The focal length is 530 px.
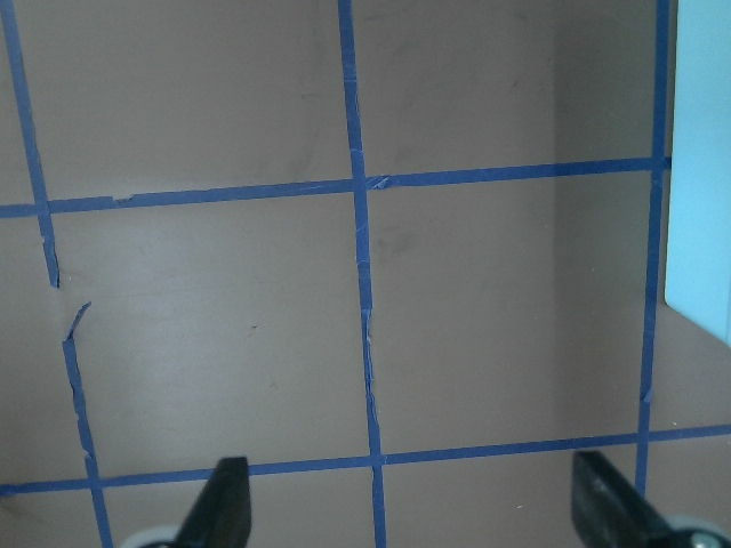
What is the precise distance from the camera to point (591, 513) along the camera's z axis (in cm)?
13.2

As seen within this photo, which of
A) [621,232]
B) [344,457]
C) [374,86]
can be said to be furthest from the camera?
[344,457]

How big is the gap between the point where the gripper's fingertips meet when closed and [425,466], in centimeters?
33.4

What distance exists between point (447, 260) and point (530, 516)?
0.257m

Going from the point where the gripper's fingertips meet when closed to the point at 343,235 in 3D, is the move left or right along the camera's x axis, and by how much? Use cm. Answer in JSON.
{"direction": "left", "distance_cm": 3.4}

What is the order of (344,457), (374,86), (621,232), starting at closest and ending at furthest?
(374,86) < (621,232) < (344,457)

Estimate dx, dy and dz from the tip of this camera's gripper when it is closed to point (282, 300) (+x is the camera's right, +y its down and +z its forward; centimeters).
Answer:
(-8.4, -3.5, 27.3)

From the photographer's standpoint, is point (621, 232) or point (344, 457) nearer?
point (621, 232)

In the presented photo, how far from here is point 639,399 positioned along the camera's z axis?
1.525ft

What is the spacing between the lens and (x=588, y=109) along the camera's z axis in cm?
40.8

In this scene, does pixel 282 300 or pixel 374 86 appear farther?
pixel 282 300

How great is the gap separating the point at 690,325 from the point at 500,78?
26.6cm

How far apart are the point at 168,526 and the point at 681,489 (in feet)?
1.547

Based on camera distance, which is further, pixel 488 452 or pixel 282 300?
pixel 488 452

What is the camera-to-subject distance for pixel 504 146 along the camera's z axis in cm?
41.2

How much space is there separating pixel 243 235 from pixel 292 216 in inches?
1.66

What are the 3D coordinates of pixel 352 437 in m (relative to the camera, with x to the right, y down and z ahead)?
(-0.018, 0.147, 0.462)

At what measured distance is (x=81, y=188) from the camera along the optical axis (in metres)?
0.406

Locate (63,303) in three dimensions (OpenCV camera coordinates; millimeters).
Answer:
(-250, 26, 425)

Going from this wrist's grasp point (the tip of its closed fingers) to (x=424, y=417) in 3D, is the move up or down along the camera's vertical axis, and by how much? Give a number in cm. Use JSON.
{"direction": "down", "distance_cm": 6.8}

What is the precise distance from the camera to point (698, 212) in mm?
393

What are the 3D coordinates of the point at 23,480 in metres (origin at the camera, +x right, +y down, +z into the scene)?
(-0.305, 0.184, 0.458)

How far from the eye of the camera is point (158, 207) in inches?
16.22

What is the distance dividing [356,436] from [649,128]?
0.349 metres

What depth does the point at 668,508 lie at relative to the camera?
0.491m

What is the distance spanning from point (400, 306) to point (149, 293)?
0.670 ft

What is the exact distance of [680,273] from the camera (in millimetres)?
422
